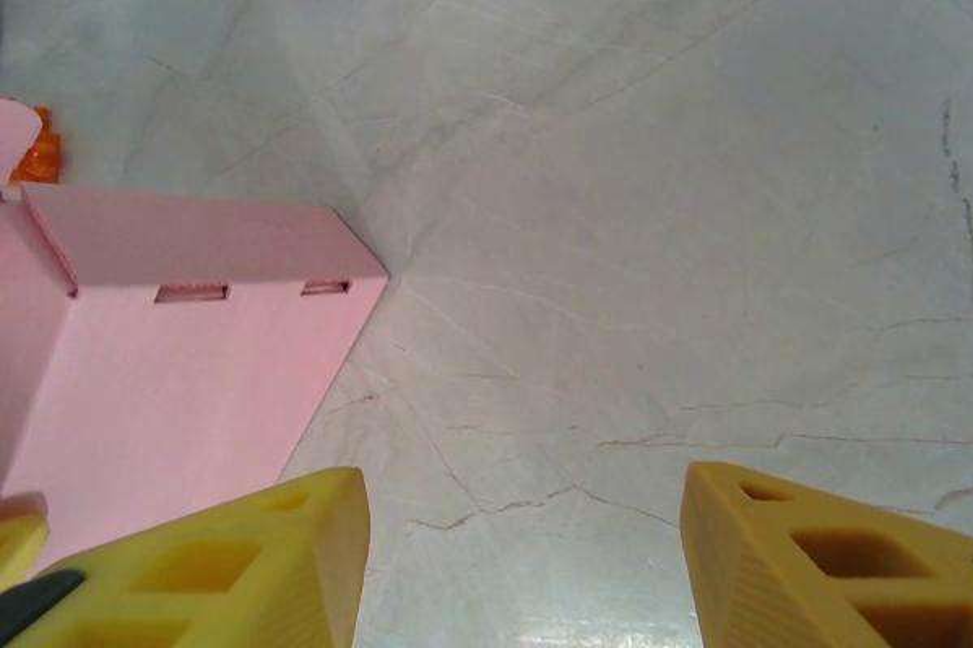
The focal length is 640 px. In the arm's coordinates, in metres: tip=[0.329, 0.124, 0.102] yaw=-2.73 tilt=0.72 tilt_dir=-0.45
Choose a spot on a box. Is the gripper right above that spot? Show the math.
Box: pixel (181, 374)
Where the gripper would land: (690, 407)
Error right in the image ~ -0.123 m
Error up in the image ~ 0.010 m
Image right, in the arm's axes = (cos(yaw), sin(yaw)) = (cos(-2.73), sin(-2.73)) = (-0.916, -0.400)
Image up, in the arm's axes = (-sin(yaw), cos(yaw)) = (0.400, -0.916)
Move = error right * image right + error up * image up = -0.123 * (-0.916, -0.400) + 0.010 * (0.400, -0.916) = (0.117, 0.040) m
Goal = tip + move = (0.329, 0.124) + (0.117, 0.040) = (0.446, 0.164) m
Distance to move = sqrt(0.117**2 + 0.040**2) = 0.124 m
Lined up (within 0.02 m)? 0.124 >= 0.02, so no
